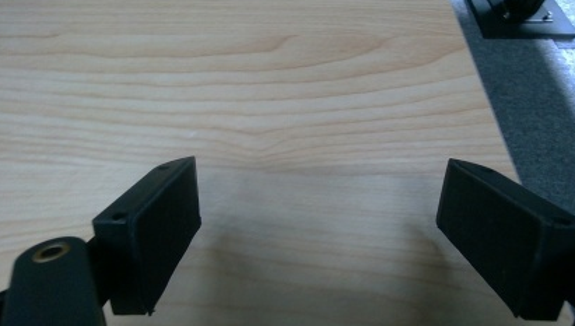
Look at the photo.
**distance from camera to pixel (556, 190) in meters? Round it. Digits only.**
0.76

**Looking at this photo, would you say pixel (381, 156) is nearer to the camera than pixel (160, 13)?**
Yes

**Is pixel (224, 224) less than 0.3 metres out from the lens?**
Yes

**depth from camera for pixel (45, 146)
Measure in meters. Round it. Digits only.**
0.13

